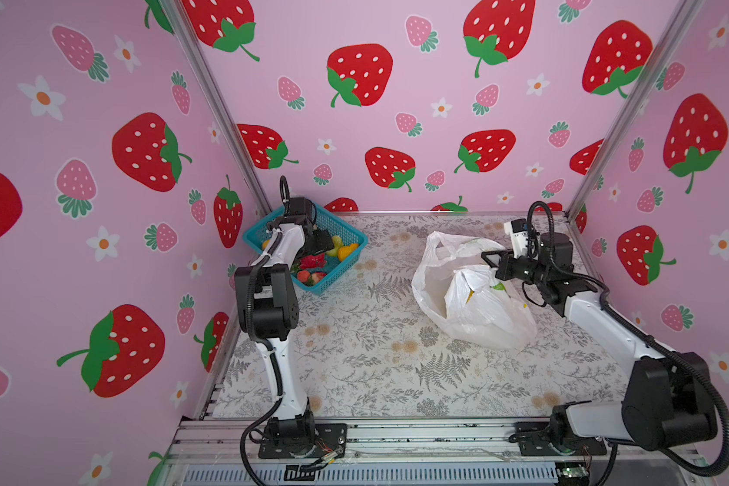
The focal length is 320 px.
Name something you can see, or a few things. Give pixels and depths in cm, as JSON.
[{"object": "aluminium base rail frame", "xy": [372, 452], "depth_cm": 74.2}]
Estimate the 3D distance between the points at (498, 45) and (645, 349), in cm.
77.3
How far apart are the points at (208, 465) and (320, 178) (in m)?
0.874
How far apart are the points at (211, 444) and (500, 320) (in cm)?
76.0
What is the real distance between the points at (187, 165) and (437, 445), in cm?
92.4
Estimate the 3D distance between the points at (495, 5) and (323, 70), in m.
0.463
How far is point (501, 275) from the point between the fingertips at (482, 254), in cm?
10.7
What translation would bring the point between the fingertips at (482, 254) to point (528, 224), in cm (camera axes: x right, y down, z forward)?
7.9, -7.5, -11.4
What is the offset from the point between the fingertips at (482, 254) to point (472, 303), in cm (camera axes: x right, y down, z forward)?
-5.1, 10.7, -12.3
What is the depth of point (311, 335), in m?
0.933
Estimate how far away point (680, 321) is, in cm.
78.2
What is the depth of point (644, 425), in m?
0.436
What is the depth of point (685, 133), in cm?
76.9
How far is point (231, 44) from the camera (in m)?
0.815
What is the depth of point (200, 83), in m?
0.853
